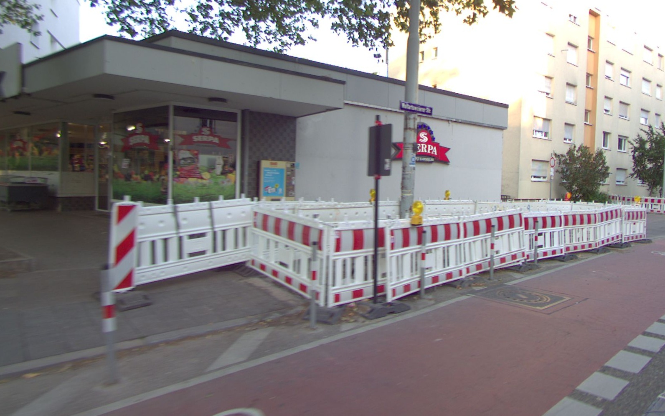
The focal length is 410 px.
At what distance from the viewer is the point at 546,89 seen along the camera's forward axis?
2742cm

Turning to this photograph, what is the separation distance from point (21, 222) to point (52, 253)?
11.0 ft

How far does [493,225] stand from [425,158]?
607cm

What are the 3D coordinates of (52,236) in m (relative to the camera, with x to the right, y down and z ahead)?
(-5.45, 0.53, 8.20)

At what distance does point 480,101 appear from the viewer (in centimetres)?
1446

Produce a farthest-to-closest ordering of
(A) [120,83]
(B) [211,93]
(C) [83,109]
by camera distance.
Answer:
(C) [83,109]
(B) [211,93]
(A) [120,83]

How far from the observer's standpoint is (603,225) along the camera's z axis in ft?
36.5

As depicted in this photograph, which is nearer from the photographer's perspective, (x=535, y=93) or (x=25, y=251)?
(x=25, y=251)

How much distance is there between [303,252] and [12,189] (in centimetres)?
921

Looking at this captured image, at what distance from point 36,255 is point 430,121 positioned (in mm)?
10762

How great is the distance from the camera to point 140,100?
921 cm

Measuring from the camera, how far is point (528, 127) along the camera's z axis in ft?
84.7

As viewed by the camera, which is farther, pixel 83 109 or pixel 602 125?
pixel 602 125

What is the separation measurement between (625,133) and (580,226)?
106 feet

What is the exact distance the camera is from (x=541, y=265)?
8.33 metres

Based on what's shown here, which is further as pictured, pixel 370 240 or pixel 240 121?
pixel 240 121

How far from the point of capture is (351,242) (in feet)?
16.8

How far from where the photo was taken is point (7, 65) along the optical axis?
336 inches

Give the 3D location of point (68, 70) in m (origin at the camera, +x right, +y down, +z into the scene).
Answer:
(-4.51, -2.27, 7.06)

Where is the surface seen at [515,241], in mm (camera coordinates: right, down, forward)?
(3567, 627, 8060)

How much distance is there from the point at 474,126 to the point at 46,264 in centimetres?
1290

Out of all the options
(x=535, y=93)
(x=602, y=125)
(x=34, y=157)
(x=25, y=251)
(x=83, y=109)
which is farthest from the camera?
(x=602, y=125)

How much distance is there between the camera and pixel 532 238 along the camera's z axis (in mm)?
8573
